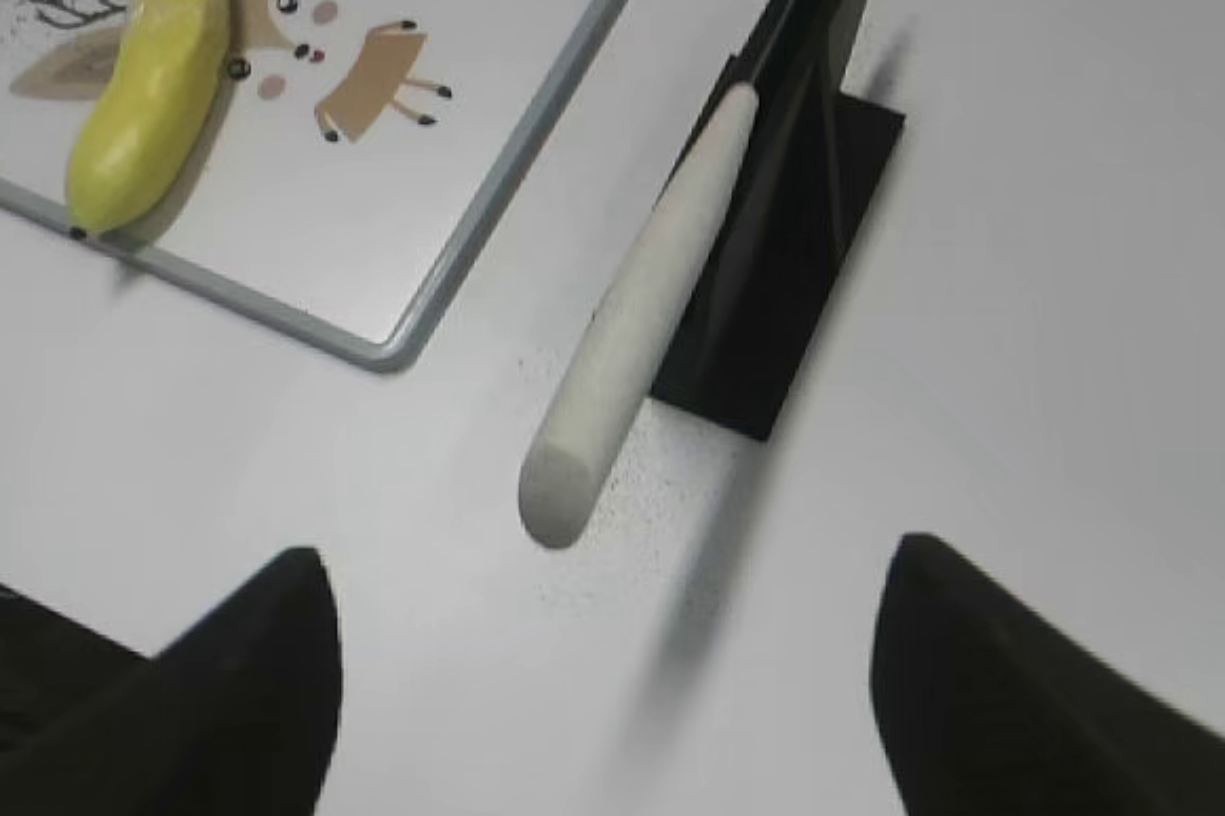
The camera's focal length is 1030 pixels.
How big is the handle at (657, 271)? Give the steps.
Actual span ≈ 13.1 cm
Endpoints: (533, 538), (745, 85)
Span in the image = √((745 - 533)² + (538 - 85)²) = 500 px
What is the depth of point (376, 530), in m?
0.369
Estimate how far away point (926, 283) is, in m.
0.398
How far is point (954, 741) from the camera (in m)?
0.100
